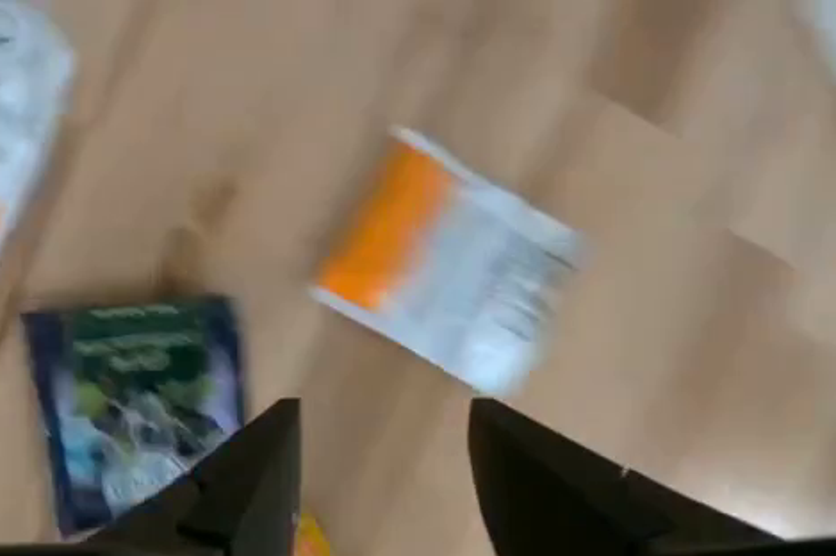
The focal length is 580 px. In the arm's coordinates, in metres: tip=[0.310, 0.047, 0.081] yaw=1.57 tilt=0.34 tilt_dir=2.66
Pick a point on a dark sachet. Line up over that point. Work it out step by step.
Dark sachet: at (132, 408)
Where the gripper would land: (326, 359)
Error right in the image ≈ -0.065 m
Error up in the image ≈ -0.015 m
Image right, in the arm's axes = (cos(yaw), sin(yaw)) = (cos(1.57), sin(1.57)) = (0.001, 1.000)
Image up, in the arm's axes = (-sin(yaw), cos(yaw)) = (-1.000, 0.001)
Move = error right × image right + error up × image up = -0.065 × (0.001, 1.000) + (-0.015) × (-1.000, 0.001) = (0.015, -0.065) m
Goal = tip + move = (0.310, 0.047) + (0.015, -0.065) = (0.325, -0.018) m
Distance to move = √(0.015² + (-0.065)²) = 0.067 m
Lined up to begin with (within 0.02 m)? 0.067 ≥ 0.02, so no
